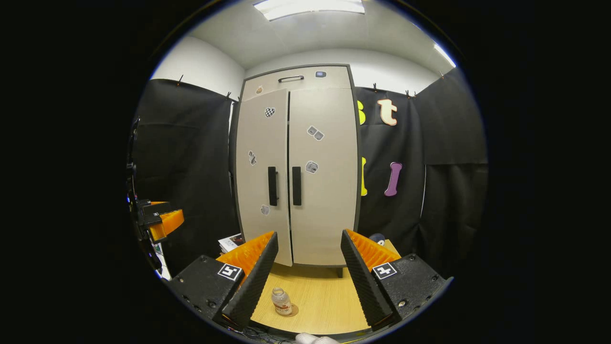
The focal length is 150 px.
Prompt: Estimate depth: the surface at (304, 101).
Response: 42.9 centimetres

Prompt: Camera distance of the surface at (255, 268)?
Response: 8.1 centimetres

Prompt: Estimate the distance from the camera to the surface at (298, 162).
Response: 45.8 centimetres

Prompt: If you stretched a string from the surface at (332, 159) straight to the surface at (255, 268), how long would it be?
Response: 42.1 centimetres

